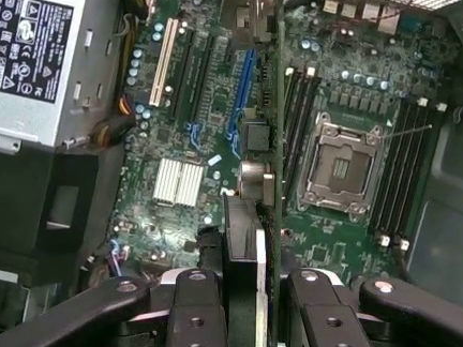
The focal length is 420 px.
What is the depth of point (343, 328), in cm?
8.3
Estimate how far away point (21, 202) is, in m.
0.28
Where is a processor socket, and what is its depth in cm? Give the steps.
Position in the image: (341, 165)
Edges: (332, 208), (348, 128)
Apparent size = sqrt((348 - 332)^2 + (208 - 128)^2) = 82 px
Real size ≈ 8.2 cm
Distance = focal length * real size / apparent size = 420 * 8.2 / 82 = 42.0 cm
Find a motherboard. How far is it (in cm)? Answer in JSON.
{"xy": [364, 63], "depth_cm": 42.4}
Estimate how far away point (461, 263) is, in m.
0.35
